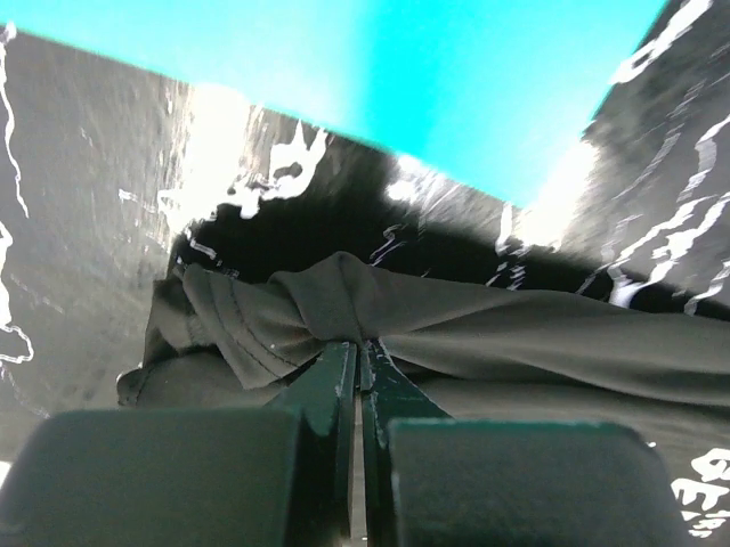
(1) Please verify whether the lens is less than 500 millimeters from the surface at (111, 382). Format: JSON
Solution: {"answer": true}
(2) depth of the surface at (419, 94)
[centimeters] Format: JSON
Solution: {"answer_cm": 12.8}
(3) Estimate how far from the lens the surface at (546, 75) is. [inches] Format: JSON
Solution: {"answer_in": 4.7}
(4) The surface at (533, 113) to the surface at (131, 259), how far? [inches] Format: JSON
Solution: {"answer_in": 5.9}
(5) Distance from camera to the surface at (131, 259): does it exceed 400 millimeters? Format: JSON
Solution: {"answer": false}
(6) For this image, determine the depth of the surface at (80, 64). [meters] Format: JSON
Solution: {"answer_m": 0.130}
